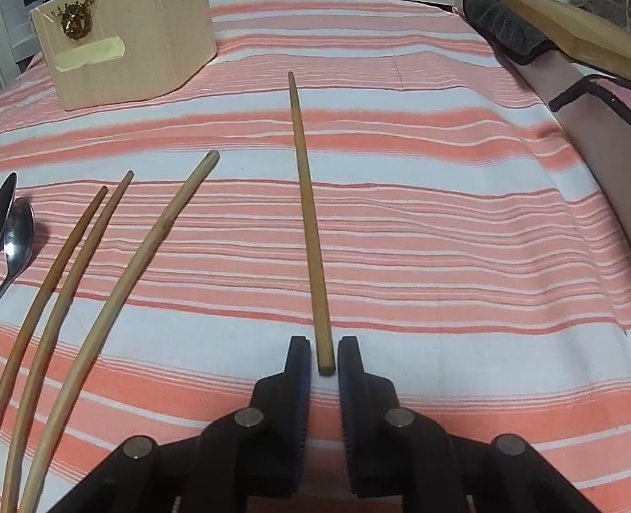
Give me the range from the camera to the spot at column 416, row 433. The depth is 0.070 m.
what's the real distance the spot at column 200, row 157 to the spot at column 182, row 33 Straight line: 0.157 m.
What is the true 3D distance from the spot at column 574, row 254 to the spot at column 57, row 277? 0.255 m or so.
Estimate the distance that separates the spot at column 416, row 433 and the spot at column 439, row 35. I'd say 0.415 m.
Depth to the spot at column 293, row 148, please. Looks like 0.205 m.
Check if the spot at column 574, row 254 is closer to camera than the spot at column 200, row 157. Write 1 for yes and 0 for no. 1
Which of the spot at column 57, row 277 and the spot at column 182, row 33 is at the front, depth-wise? The closer one is the spot at column 57, row 277.
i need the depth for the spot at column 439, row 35 The spot at column 439, row 35 sits about 0.340 m away.
